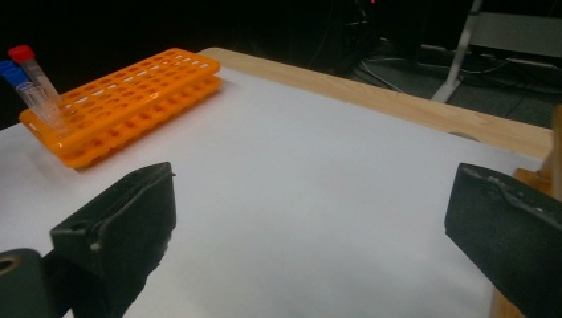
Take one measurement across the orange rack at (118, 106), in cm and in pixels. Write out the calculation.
True size ~ 23.6 cm
Edge pixels: (43, 144), (219, 68)
Size in the image = sqrt((219 - 43)**2 + (144 - 68)**2) = 192 px
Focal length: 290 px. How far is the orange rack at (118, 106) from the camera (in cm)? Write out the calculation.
Depth = focal length * true size / size in the image = 290 * 23.6 / 192 = 35.6 cm
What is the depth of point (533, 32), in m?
1.227
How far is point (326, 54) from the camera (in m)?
1.572
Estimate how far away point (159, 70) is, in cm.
42.9
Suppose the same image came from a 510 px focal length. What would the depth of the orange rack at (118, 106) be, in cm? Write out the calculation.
Depth = focal length * true size / size in the image = 510 * 23.6 / 192 = 62.7 cm
